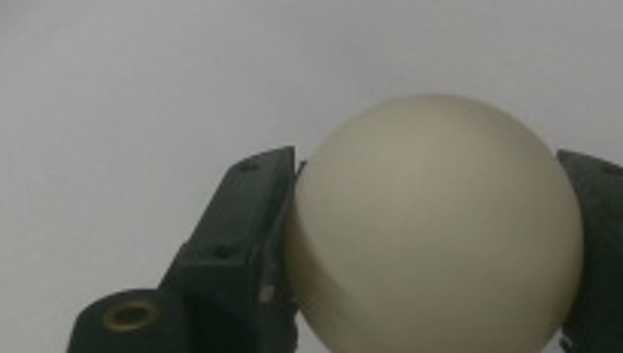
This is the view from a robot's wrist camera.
(1) Estimate how far from the lens point (600, 339) is. Give it in cm. Tell me briefly.
Solution: 7.9 cm from the camera.
(2) Estimate how far from the lens the ping-pong ball near (430, 244) is. Give it in cm. Tell me briefly.
Solution: 7.9 cm from the camera.
(3) Estimate how far from the lens point (408, 278) is. Give it in cm. Tell me briefly.
Solution: 8.0 cm from the camera.
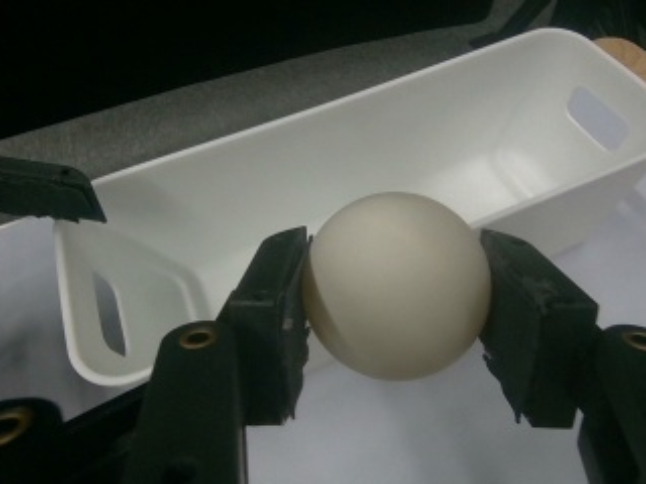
(4) Estimate how far from the lens the cream ball near (396, 285) is. Give it in cm. Tell me briefly.
Solution: 7.1 cm from the camera.
(5) Estimate how far from the lens the white bin near (346, 172) is. Give it in cm. Tell me briefly.
Solution: 26.0 cm from the camera.
(6) Estimate how far from the lens point (443, 394) is. Give it in cm. Tell me briefly.
Solution: 22.9 cm from the camera.
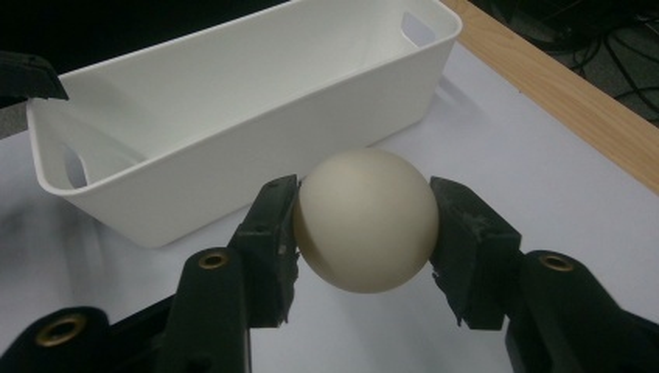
(7) Estimate how far from the lens the tabletop near (546, 173) is. Give it in cm. Tell me briefly.
Solution: 28.3 cm from the camera.
(8) Estimate how far from the lens point (252, 66) is. Give it in cm. Tell me briefly.
Solution: 27.6 cm from the camera.
(9) Estimate how far from the lens point (630, 171) is. Give it in cm. Tell me briefly.
Solution: 30.6 cm from the camera.
